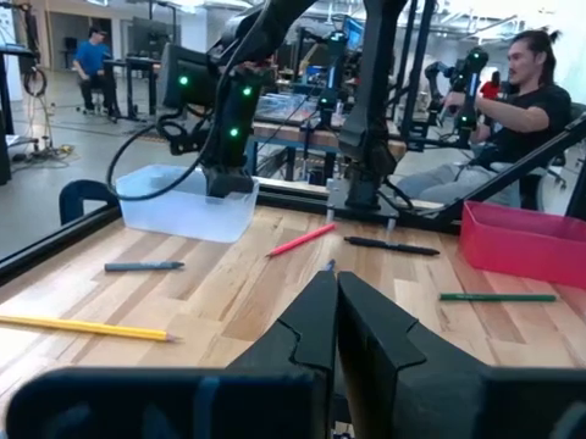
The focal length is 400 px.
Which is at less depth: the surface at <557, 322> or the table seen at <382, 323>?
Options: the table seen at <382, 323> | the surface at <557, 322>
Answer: the table seen at <382, 323>
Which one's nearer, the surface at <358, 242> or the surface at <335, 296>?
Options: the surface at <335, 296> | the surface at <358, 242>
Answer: the surface at <335, 296>
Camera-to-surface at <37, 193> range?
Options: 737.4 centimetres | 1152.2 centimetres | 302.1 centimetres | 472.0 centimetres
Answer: 302.1 centimetres
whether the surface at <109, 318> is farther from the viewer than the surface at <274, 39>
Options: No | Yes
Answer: No
